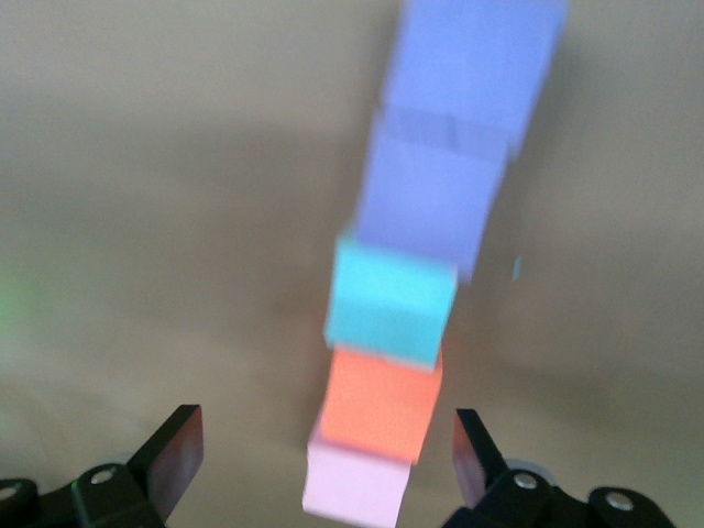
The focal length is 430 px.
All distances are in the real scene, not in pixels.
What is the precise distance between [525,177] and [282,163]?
0.142 m

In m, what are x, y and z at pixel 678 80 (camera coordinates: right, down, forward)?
(0.158, -0.092, 0.207)

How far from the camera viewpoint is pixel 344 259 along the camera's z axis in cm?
21.5

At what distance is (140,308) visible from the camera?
326 millimetres

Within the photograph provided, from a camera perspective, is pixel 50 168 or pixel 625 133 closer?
pixel 625 133

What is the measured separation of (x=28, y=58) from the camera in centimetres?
26.6

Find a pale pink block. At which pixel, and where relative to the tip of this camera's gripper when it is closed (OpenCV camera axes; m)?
(359,484), offset (0.013, 0.073, 0.101)

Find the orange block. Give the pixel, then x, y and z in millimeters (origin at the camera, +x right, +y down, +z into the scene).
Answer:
(378, 400), at (13, 75, 243)

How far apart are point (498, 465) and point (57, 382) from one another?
0.403m

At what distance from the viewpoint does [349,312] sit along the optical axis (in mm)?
225

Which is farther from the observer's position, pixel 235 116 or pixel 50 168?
pixel 50 168

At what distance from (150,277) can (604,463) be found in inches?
13.84

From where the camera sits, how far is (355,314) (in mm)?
225

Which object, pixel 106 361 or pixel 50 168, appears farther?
pixel 106 361

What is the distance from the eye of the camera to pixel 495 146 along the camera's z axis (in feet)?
0.623

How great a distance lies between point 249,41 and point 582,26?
17.4 centimetres

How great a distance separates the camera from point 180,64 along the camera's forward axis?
0.250m

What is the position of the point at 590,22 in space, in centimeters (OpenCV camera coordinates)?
(11.4, -11.9, 20.5)

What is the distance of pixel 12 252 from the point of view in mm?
329
